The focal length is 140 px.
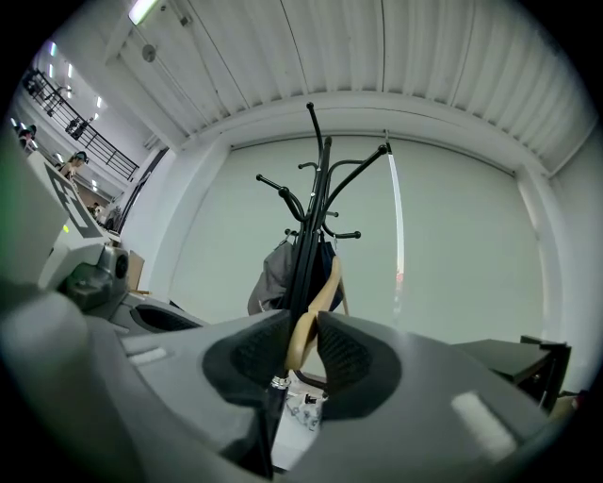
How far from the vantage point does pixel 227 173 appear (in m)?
1.336

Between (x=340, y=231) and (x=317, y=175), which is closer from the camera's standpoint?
(x=317, y=175)

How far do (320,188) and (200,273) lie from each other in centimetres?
110.6

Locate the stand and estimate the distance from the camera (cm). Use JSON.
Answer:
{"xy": [316, 188], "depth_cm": 37.3}

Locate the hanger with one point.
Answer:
(314,307)

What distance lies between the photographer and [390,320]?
0.590 meters

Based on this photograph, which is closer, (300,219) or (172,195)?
(300,219)

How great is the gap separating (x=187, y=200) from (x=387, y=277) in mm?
1728

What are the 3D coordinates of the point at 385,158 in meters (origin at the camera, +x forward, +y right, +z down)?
(0.947, 0.659, -0.657)

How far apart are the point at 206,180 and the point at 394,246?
1782mm

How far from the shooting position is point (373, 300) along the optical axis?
2.118 ft

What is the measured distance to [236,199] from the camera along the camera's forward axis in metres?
1.135

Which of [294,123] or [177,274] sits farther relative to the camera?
[294,123]

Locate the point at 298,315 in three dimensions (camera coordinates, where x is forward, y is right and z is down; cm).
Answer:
(28.5, -1.0, 16.1)

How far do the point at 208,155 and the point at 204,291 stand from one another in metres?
1.402

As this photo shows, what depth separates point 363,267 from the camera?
0.717 meters

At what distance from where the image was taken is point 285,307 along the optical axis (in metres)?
0.300

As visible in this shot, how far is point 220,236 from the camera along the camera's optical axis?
102.9 cm

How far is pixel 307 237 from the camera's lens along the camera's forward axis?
341 mm
